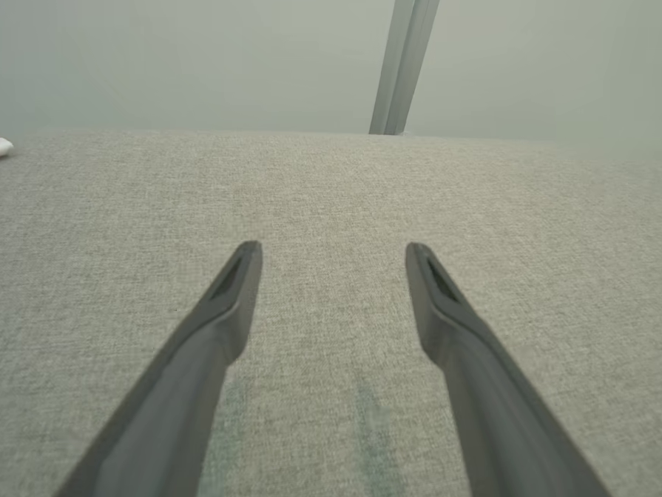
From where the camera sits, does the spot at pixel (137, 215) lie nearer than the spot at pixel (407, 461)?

no

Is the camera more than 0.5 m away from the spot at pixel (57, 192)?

no

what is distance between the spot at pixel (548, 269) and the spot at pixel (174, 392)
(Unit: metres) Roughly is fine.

0.21 m

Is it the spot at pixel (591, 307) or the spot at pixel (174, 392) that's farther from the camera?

the spot at pixel (591, 307)

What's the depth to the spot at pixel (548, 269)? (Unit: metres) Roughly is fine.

0.21 m

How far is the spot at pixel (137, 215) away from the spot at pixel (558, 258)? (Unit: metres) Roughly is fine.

0.25 m

